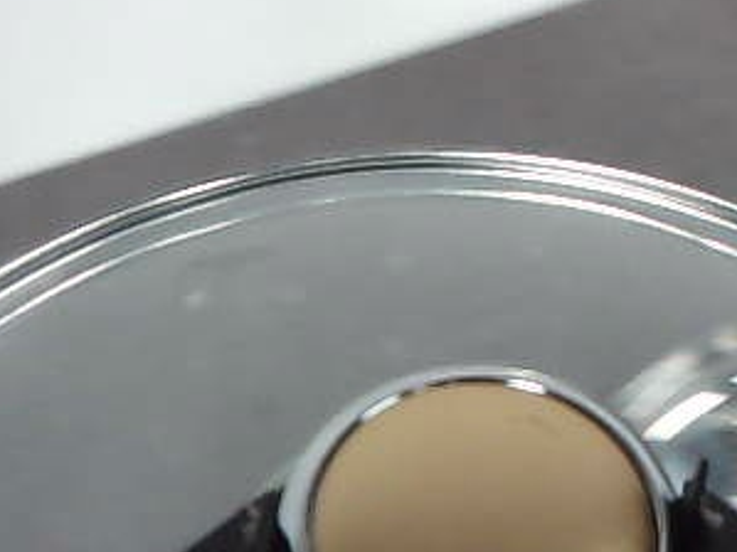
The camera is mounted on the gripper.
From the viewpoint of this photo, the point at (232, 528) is 119 mm away.
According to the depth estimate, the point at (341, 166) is 206 mm from the camera.
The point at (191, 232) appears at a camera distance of 200 mm.
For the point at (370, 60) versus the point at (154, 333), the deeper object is the point at (370, 60).
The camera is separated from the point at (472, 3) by 770 mm.
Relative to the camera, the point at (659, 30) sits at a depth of 778 mm.
